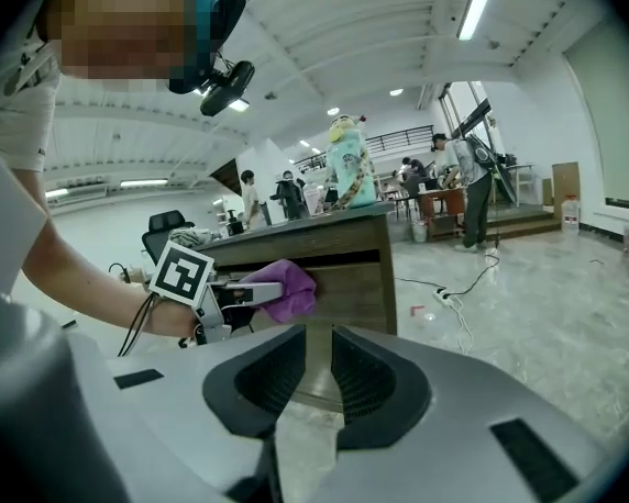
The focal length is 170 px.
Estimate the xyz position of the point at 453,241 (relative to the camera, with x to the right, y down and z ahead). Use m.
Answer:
(2.007, -0.136, 1.980)

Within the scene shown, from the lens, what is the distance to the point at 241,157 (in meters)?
3.53

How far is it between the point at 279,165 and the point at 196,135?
1964 mm

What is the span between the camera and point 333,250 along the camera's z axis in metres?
0.28

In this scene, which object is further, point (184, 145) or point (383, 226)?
point (184, 145)

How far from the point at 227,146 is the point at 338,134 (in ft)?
14.19

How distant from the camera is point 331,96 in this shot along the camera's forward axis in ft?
7.39

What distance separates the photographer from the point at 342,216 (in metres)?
0.25

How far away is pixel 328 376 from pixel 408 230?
282.4cm

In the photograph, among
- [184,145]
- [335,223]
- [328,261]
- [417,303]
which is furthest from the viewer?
[184,145]

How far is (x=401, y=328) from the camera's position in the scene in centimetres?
89.5

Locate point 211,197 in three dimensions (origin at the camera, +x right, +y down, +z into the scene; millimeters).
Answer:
(-3647, -1899, 5197)

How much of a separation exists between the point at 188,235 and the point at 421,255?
7.313ft

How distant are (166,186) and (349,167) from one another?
5920 millimetres

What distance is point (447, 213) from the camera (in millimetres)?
2081

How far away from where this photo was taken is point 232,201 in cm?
511.6

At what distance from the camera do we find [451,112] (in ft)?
10.81

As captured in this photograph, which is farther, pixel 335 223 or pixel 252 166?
pixel 252 166

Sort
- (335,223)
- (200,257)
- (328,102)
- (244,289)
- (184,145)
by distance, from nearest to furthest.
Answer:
(200,257)
(244,289)
(335,223)
(328,102)
(184,145)

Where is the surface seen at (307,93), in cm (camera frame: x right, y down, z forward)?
(-13.9, -272.3, 220.5)

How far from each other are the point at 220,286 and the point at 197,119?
355.0cm

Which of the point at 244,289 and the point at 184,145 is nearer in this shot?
the point at 244,289

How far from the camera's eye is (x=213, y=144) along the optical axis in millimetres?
3071
